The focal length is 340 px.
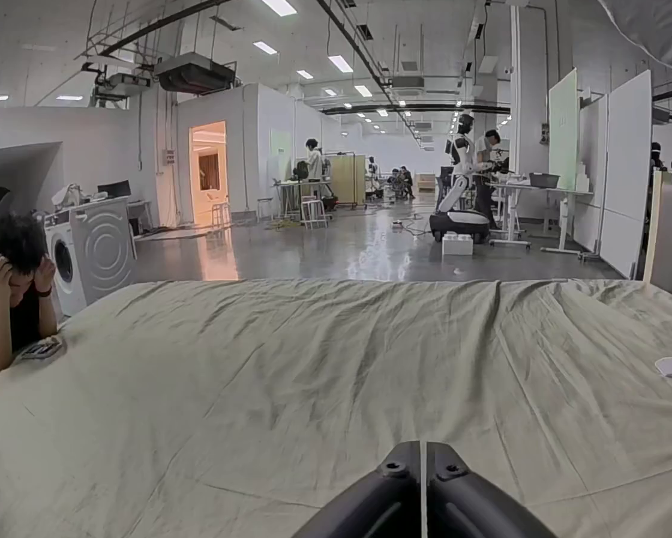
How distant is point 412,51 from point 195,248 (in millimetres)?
6174

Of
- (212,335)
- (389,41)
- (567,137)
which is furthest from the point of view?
(389,41)

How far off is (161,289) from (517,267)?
2834 mm

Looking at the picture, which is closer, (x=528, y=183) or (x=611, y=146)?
(x=611, y=146)

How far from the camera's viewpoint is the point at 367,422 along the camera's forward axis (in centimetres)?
41.6

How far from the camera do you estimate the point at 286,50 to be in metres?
6.786

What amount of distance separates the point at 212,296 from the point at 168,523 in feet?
2.546

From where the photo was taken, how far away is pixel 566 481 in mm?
256

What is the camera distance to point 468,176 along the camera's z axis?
145.24 inches

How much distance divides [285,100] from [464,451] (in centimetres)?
831.8

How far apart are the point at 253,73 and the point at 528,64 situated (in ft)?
18.948

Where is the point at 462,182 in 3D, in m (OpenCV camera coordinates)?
(1.428, -1.042, 3.716)

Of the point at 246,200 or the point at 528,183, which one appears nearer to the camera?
the point at 528,183

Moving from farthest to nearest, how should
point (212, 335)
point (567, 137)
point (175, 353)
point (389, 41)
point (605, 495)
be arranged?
point (389, 41) → point (567, 137) → point (212, 335) → point (175, 353) → point (605, 495)

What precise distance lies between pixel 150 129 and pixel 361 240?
573.3 centimetres

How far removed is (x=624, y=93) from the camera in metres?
1.950

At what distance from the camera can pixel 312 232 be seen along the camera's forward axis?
544.4 cm

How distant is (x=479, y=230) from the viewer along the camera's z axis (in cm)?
362.8

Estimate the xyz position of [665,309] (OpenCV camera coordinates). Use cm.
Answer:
(81.7, 8.6, 56.9)

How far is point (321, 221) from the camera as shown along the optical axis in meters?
5.905

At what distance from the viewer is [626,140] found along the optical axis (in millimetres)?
2030

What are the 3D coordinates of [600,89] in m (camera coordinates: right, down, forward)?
(5.149, -4.010, 4.970)

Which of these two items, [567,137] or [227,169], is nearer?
[567,137]
